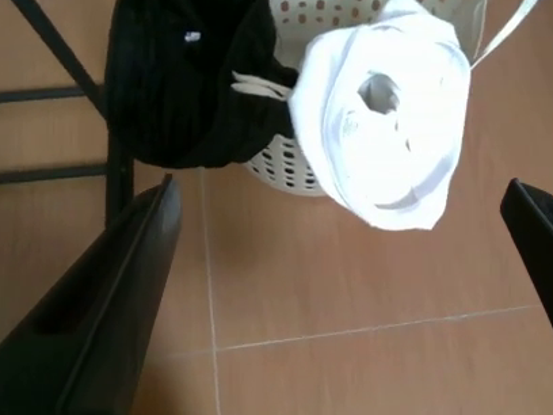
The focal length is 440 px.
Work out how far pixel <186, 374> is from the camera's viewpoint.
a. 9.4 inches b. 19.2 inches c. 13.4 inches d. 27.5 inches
d
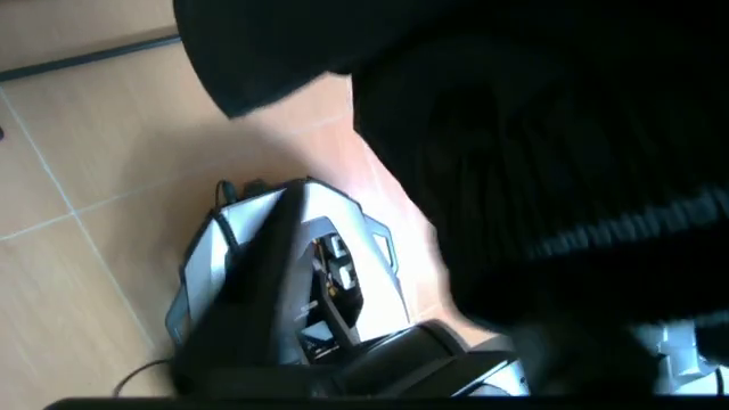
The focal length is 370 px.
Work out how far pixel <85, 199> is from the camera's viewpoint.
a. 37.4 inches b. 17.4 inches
a
